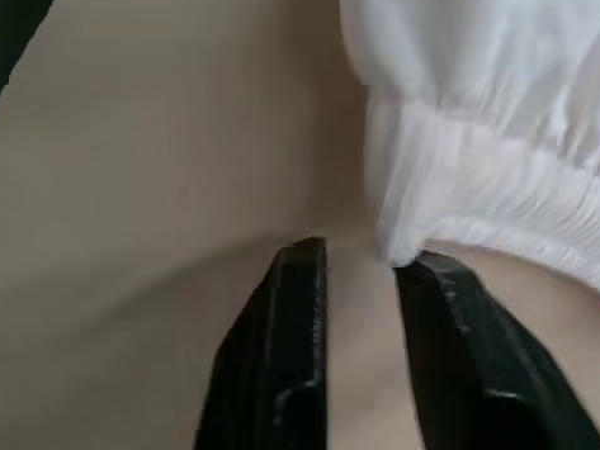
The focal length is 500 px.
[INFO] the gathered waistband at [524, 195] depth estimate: 9.2 centimeters
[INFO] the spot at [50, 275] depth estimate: 9.8 centimeters
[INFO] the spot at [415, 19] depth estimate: 7.3 centimeters
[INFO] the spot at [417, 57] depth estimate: 7.5 centimeters
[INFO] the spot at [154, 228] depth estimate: 10.1 centimeters
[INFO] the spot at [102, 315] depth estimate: 10.3 centimeters
